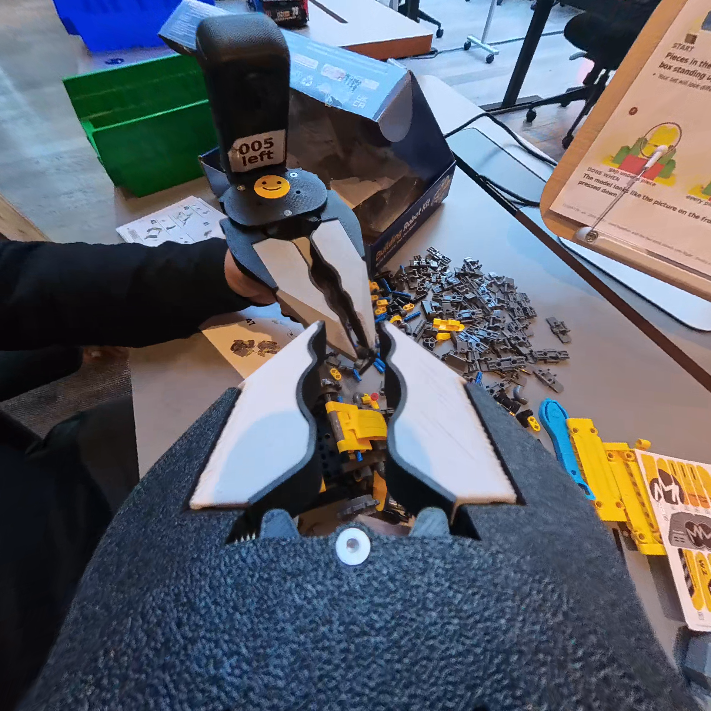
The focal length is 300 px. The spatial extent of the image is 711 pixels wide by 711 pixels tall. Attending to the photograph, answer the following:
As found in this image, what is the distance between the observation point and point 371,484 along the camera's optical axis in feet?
0.911

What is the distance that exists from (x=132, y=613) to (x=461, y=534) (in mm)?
59

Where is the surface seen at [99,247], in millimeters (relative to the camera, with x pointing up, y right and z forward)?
(114, -269, 313)

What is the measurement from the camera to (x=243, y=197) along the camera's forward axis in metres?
0.210

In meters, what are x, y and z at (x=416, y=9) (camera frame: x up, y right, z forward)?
(2.860, 0.500, 2.463)

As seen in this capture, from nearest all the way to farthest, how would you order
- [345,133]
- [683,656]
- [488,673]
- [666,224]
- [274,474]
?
[488,673], [274,474], [683,656], [666,224], [345,133]

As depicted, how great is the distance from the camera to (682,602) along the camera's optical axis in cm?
22.2

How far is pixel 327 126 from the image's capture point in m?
0.412

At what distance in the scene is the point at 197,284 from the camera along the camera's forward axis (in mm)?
305

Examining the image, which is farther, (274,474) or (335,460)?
(335,460)

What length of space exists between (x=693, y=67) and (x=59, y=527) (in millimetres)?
748

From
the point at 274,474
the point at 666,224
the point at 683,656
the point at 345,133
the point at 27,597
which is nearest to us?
the point at 274,474

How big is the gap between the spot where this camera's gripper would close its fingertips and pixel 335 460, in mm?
153

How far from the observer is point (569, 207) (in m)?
0.353

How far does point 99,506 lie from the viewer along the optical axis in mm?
350

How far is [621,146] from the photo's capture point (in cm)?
31.7

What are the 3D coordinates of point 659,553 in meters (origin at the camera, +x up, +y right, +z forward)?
(-0.159, 0.244, 0.239)

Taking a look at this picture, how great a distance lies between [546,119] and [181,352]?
2841 millimetres

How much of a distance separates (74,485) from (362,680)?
0.468 metres

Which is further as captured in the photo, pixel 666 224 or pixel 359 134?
pixel 359 134

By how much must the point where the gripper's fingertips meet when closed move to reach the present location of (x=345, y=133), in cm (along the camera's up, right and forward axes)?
(30.4, -1.4, 27.5)

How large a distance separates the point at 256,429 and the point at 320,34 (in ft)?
3.232

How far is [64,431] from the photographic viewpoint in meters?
0.427

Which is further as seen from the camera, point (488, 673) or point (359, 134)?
point (359, 134)

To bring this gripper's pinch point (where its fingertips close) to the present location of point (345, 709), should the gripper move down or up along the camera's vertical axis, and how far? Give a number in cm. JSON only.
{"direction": "down", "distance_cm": 5.7}

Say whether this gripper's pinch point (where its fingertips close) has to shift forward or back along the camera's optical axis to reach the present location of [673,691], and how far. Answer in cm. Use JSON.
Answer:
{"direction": "back", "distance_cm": 11.2}

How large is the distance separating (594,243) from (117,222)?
0.667 meters
